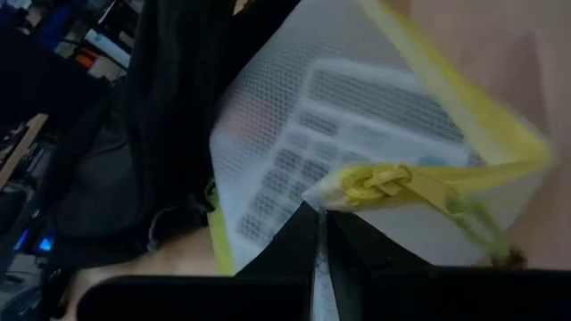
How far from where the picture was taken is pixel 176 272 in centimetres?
32.3

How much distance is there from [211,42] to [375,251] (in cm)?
27.9

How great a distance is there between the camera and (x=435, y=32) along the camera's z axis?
0.254 m

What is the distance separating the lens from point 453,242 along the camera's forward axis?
17.3 cm

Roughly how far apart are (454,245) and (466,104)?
9.7 centimetres

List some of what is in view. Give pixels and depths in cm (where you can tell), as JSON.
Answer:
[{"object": "backpack", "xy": [161, 134], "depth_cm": 30.4}, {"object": "white mesh pouch", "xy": [375, 134]}, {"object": "calculator", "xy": [357, 134]}]

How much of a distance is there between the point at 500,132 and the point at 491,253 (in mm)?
76

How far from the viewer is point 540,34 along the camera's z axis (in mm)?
201

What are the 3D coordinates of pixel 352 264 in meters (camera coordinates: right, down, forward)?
(0.015, 0.024, 0.067)

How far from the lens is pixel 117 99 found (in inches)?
19.39

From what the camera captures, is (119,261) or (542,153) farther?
(119,261)

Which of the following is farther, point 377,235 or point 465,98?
point 465,98

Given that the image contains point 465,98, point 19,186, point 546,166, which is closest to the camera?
point 546,166

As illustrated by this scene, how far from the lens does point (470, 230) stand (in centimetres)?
17.0

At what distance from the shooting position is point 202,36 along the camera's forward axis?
0.283 metres

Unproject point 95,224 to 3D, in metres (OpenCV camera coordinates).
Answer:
(-0.253, 0.082, 0.378)

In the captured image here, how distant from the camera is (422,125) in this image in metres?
0.213

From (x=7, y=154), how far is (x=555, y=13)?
2650 millimetres
